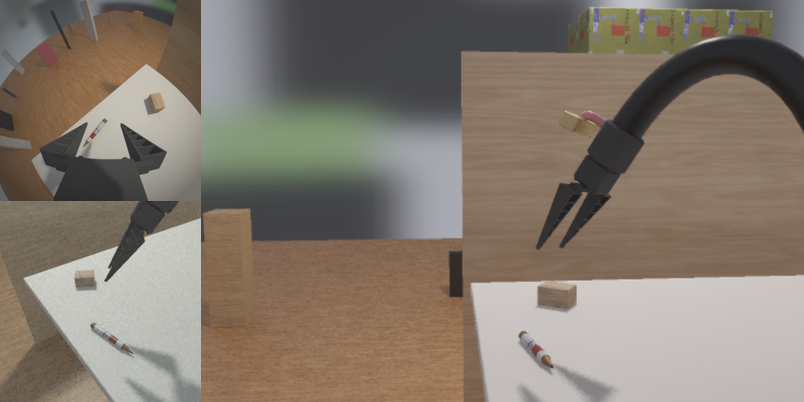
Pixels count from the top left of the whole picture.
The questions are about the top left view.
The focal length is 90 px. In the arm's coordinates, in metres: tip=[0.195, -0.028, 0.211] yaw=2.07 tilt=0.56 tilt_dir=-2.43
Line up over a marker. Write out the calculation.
Marker: pixel (96, 131)
Going straight down, the gripper lands at: (109, 130)
Gap right in the image ≈ -0.045 m
Gap up in the image ≈ -0.006 m
Image right, in the arm's axes = (cos(yaw), sin(yaw)) = (cos(2.07), sin(2.07)) = (-0.479, 0.878)
Image up, in the arm's axes = (-sin(yaw), cos(yaw)) = (-0.878, -0.479)
Move = gap right × image right + gap up × image up = -0.045 × (-0.479, 0.878) + (-0.006) × (-0.878, -0.479) = (0.027, -0.037) m
Target = tip + move = (0.195, -0.028) + (0.027, -0.037) = (0.222, -0.065) m
Distance to move = √(0.027² + (-0.037)²) = 0.046 m
Lined up already (within 0.02 m)? 0.046 ≥ 0.02, so no
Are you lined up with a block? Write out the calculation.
Block: pixel (156, 102)
Going straight down, the gripper lands at: (109, 130)
Gap right in the image ≈ 0.181 m
Gap up in the image ≈ 0.092 m
Image right, in the arm's axes = (cos(yaw), sin(yaw)) = (cos(2.07), sin(2.07)) = (-0.479, 0.878)
Image up, in the arm's axes = (-sin(yaw), cos(yaw)) = (-0.878, -0.479)
Move = gap right × image right + gap up × image up = 0.181 × (-0.479, 0.878) + 0.092 × (-0.878, -0.479) = (-0.167, 0.115) m
Target = tip + move = (0.195, -0.028) + (-0.167, 0.115) = (0.028, 0.087) m
Distance to move = √((-0.167)² + 0.115²) = 0.203 m
Lined up (within 0.02 m)? 0.203 ≥ 0.02, so no
